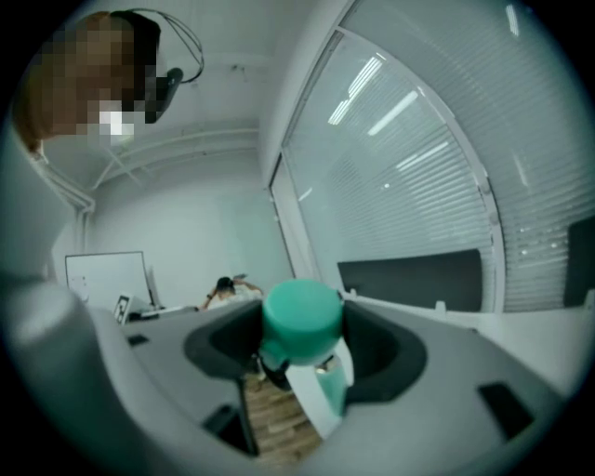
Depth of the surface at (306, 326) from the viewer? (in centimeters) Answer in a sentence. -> Relative to the camera, the surface at (306, 326) sits at a depth of 7.2 cm.
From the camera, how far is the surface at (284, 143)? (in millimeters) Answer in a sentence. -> The estimated depth of the surface at (284, 143) from the camera is 1439 mm.
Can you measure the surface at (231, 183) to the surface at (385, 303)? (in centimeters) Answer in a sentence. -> In the real scene, the surface at (231, 183) and the surface at (385, 303) are separated by 280.6 cm, point to point.
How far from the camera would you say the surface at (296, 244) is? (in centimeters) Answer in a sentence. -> The distance between the lens and the surface at (296, 244) is 274.1 cm.
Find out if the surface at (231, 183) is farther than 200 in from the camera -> nope
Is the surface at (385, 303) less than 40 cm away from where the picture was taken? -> nope
